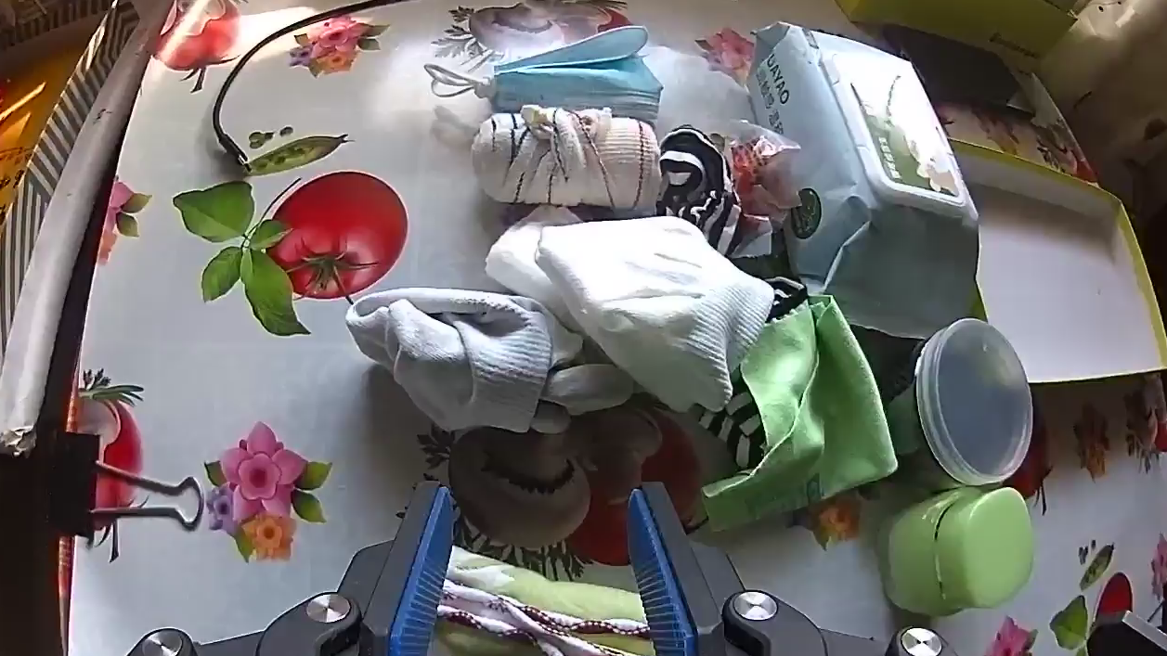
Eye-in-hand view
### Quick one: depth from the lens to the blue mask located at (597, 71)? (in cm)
Estimated at 25.9cm.

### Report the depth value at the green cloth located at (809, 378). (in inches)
Somewhere near 8.2in.

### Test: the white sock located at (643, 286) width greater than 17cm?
no

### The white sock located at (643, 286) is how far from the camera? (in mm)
The camera is 183mm from the white sock located at (643, 286).

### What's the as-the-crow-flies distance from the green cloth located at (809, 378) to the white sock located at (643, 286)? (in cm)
8.3cm

